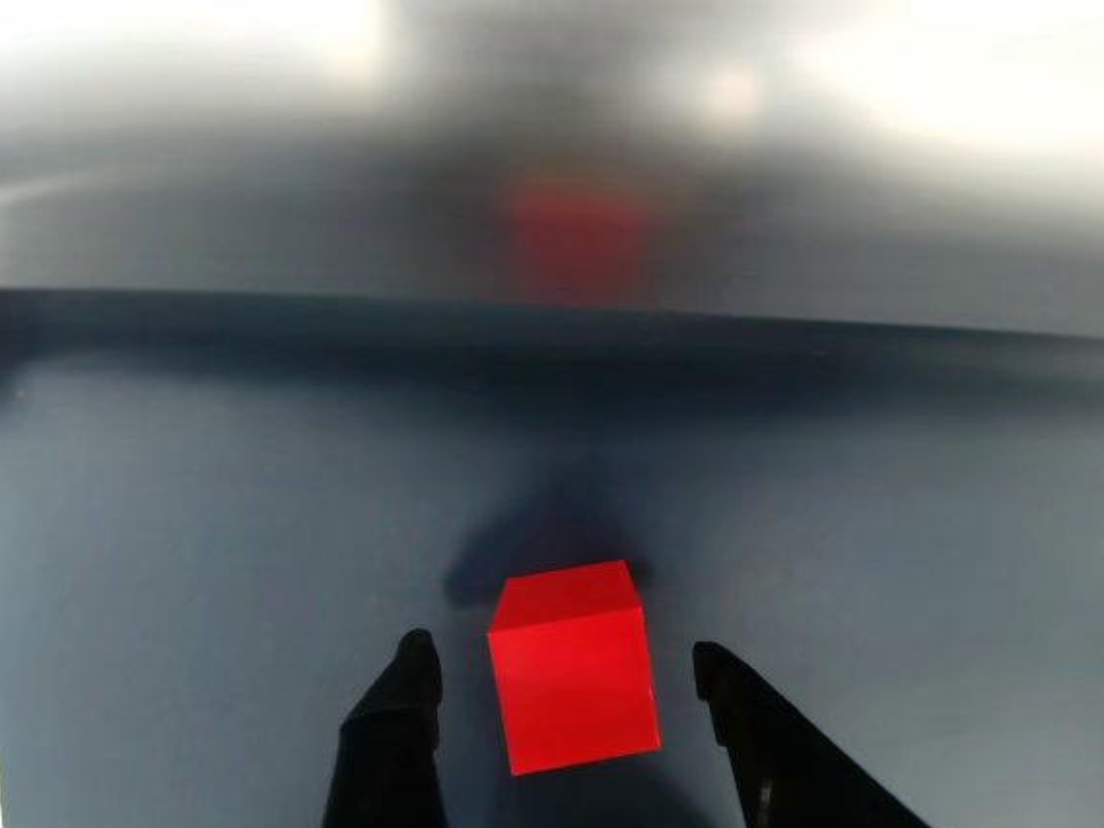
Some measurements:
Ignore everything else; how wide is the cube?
3.3 centimeters
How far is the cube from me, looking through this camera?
10.3 centimeters
